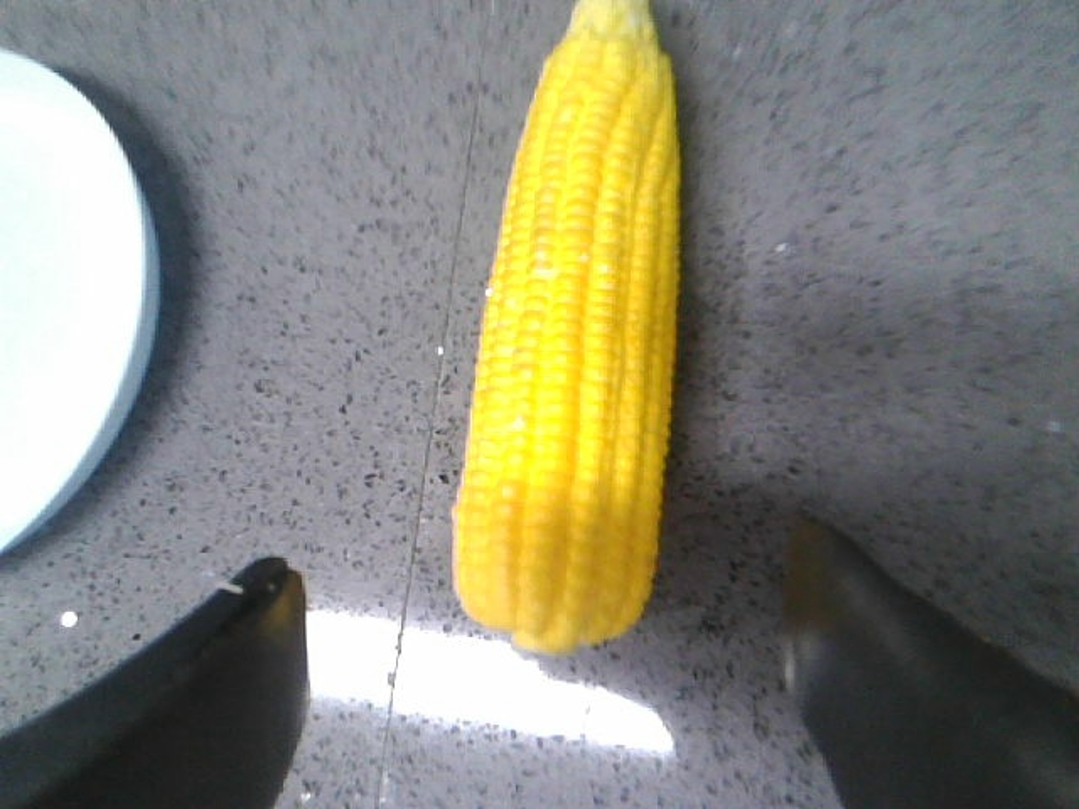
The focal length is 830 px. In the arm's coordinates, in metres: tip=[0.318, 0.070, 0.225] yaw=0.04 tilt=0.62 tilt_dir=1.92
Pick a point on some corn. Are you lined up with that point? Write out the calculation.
Corn: pixel (572, 336)
Going straight down, the gripper lands at: (625, 596)
Offset right in the picture ≈ -0.009 m
Offset up in the picture ≈ 0.059 m
Picture right, in the arm's axes = (cos(yaw), sin(yaw)) = (cos(0.04), sin(0.04)) = (0.999, 0.040)
Picture up, in the arm's axes = (-sin(yaw), cos(yaw)) = (-0.040, 0.999)
Move = offset right · picture right + offset up · picture up = -0.009 · (0.999, 0.040) + 0.059 · (-0.040, 0.999) = (-0.011, 0.059) m
Goal = tip + move = (0.318, 0.070) + (-0.011, 0.059) = (0.307, 0.129) m
Length of the move = √((-0.011)² + 0.059²) = 0.060 m
Lined up (within 0.02 m)? 0.060 ≥ 0.02, so no
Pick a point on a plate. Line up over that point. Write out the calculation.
Plate: pixel (68, 289)
Going straight down, the gripper lands at: (625, 596)
Offset right in the picture ≈ -0.181 m
Offset up in the picture ≈ 0.100 m
Picture right, in the arm's axes = (cos(yaw), sin(yaw)) = (cos(0.04), sin(0.04)) = (0.999, 0.040)
Picture up, in the arm's axes = (-sin(yaw), cos(yaw)) = (-0.040, 0.999)
Move = offset right · picture right + offset up · picture up = -0.181 · (0.999, 0.040) + 0.100 · (-0.040, 0.999) = (-0.185, 0.093) m
Goal = tip + move = (0.318, 0.070) + (-0.185, 0.093) = (0.133, 0.163) m
Length of the move = √((-0.185)² + 0.093²) = 0.207 m
Lined up to begin with (within 0.02 m)? 0.207 ≥ 0.02, so no
